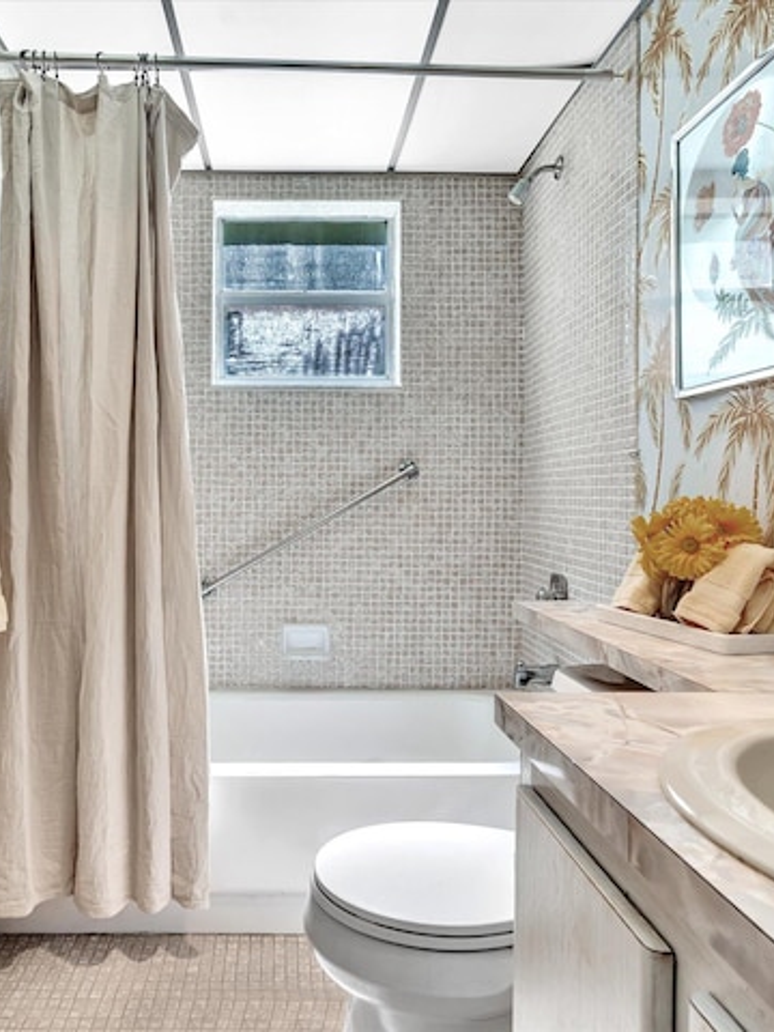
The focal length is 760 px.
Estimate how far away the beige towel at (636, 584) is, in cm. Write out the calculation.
Edges: (639, 554), (622, 610)
Physical size ≈ 10.4 cm
Apparent size = sqrt((639 - 622)^2 + (610 - 554)^2) = 59 px
Distance = focal length * physical size / apparent size = 760 * 10.4 / 59 = 134.0 cm
